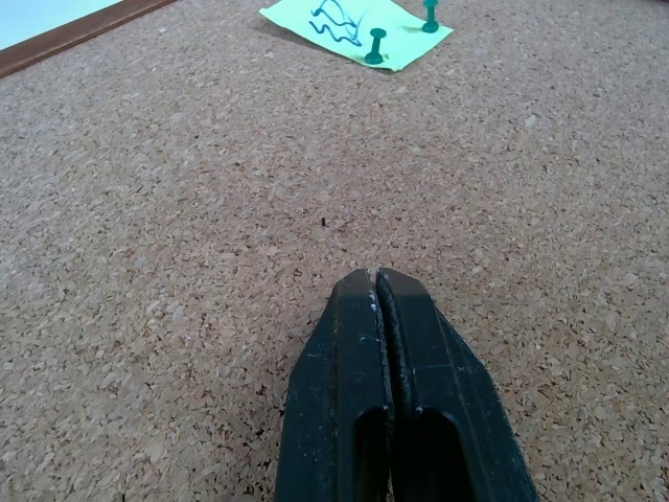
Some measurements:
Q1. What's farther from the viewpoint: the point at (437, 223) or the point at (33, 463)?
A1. The point at (437, 223)

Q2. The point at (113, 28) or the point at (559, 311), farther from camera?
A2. The point at (113, 28)

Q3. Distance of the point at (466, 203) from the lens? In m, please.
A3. ~0.127 m

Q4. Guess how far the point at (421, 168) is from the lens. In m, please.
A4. ~0.136 m

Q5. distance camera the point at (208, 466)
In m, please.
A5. ~0.083 m

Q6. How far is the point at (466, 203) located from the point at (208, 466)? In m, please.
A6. ~0.099 m

